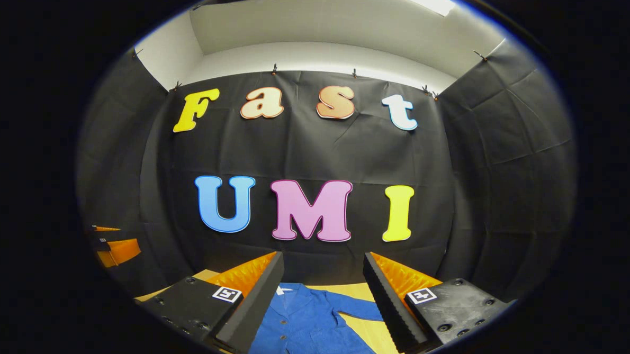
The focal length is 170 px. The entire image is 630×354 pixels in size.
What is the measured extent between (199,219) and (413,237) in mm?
1087

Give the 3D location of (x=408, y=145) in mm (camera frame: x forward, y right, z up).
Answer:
(780, 491, 189)

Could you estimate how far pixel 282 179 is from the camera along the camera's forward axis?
2.373ft

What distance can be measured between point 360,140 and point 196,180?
2.741 feet

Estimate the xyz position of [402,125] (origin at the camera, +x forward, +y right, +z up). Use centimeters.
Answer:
(80.6, 47.8, 32.5)

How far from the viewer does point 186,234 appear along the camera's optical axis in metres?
0.678

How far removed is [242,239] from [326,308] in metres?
0.508

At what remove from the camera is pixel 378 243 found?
2.272 ft

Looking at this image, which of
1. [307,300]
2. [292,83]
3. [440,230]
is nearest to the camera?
[307,300]

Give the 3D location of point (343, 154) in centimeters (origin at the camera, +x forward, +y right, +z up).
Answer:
(74.9, 12.9, 11.7)

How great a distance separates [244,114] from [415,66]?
215.3 cm

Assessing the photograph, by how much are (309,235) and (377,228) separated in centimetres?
30.7

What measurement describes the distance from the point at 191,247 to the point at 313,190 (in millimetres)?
786

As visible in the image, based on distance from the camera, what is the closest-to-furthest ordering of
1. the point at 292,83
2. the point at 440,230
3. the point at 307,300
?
the point at 307,300, the point at 440,230, the point at 292,83

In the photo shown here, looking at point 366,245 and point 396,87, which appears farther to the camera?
point 396,87

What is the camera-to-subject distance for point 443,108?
0.842 meters

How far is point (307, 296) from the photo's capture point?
1.867 ft

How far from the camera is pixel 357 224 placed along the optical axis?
0.699 metres

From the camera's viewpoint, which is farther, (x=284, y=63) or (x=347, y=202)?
(x=284, y=63)

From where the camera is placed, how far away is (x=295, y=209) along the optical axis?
70.4cm

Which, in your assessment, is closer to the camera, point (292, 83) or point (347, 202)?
point (347, 202)

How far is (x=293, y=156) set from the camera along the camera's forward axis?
0.739 m

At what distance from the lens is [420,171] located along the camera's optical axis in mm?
751
